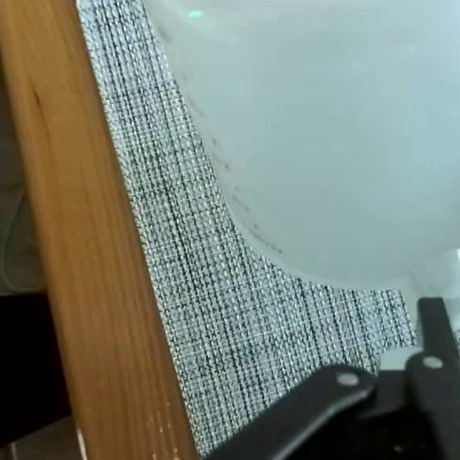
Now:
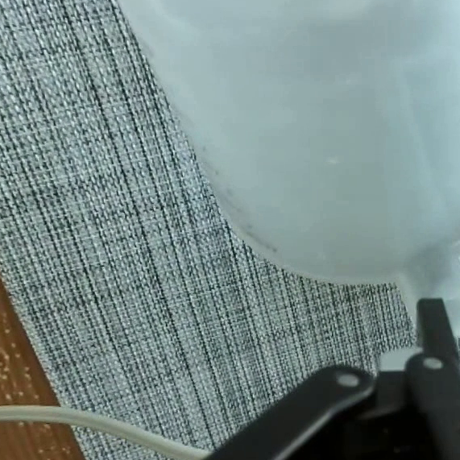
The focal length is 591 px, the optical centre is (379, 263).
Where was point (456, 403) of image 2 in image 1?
on the gripper
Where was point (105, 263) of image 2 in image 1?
hidden
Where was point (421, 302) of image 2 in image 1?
on the gripper
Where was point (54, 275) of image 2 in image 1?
hidden
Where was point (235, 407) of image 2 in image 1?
out of view
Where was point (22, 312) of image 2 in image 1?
out of view
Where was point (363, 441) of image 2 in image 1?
on the gripper
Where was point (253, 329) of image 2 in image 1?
out of view
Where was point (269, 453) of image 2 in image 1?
on the gripper
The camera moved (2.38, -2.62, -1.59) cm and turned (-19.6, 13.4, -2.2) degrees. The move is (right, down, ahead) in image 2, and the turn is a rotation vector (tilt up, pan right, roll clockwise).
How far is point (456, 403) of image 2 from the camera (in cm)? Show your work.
Match in image 1: it moves with the camera, so can't triangulate
Depth ≈ 10.6 cm
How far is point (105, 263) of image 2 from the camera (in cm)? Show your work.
Match in image 1: hidden, so can't triangulate
Depth ≈ 27.9 cm
